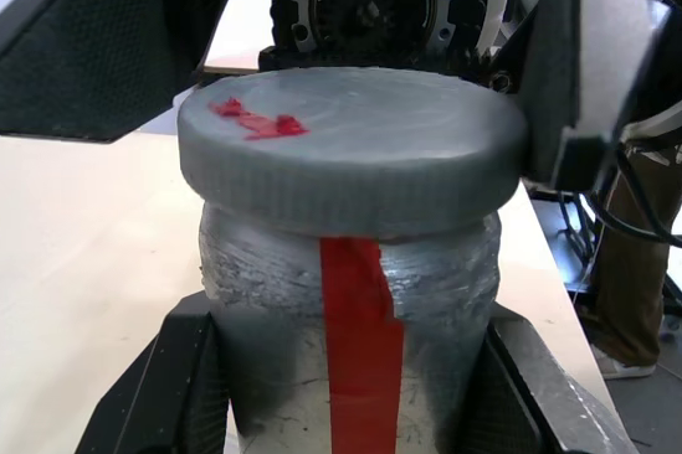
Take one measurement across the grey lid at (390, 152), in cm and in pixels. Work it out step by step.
Actual span ≈ 4.4 cm
Endpoints: (180, 152), (524, 152)
Apparent span = 524 - 180 = 344 px
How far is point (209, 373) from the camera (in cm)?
7.3
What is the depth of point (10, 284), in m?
0.377
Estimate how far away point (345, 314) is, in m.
0.062
